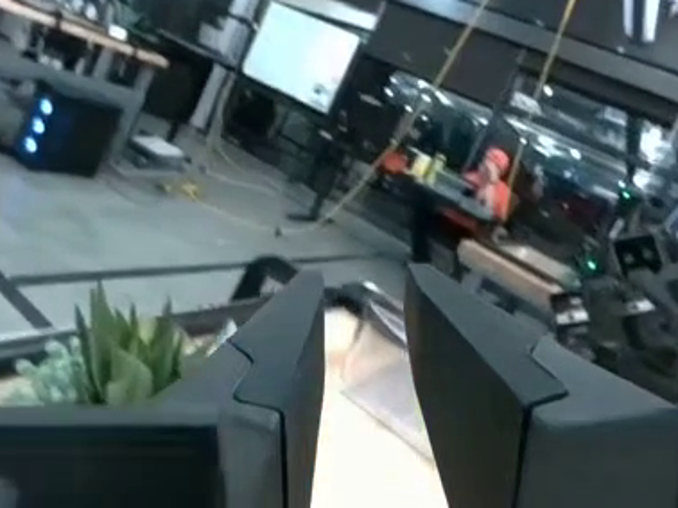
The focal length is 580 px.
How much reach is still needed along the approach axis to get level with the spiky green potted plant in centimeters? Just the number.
15.0
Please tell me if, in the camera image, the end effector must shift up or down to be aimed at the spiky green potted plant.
down
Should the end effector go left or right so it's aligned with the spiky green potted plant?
left
